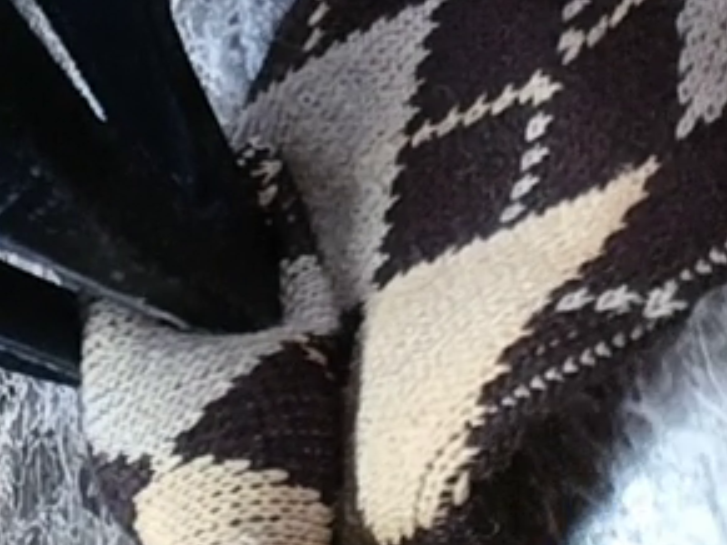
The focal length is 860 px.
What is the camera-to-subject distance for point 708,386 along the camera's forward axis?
7.5 cm

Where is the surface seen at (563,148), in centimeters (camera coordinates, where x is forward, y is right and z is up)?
(8.0, 1.9, 1.1)

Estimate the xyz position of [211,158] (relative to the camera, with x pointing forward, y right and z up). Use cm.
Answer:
(9.6, -1.7, 1.3)

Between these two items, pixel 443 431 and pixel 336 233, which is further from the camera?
pixel 336 233

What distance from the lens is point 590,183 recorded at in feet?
0.25

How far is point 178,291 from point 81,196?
17mm

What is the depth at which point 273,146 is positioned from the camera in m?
0.11

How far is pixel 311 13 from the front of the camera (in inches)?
4.24

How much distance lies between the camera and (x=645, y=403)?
7.9cm

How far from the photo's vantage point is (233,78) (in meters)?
0.13

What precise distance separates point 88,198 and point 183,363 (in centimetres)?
2.3

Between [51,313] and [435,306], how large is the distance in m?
0.04

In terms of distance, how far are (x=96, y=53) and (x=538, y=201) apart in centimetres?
5.2

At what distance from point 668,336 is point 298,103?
54 mm

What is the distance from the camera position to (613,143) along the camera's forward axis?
0.249ft

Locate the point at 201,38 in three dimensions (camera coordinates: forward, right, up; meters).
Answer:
(0.133, -0.026, 0.038)

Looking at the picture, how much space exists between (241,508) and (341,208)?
38 millimetres

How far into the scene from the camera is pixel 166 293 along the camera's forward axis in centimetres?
8.2

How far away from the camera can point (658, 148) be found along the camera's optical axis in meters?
0.07

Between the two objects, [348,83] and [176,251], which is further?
[348,83]

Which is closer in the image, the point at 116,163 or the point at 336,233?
the point at 116,163
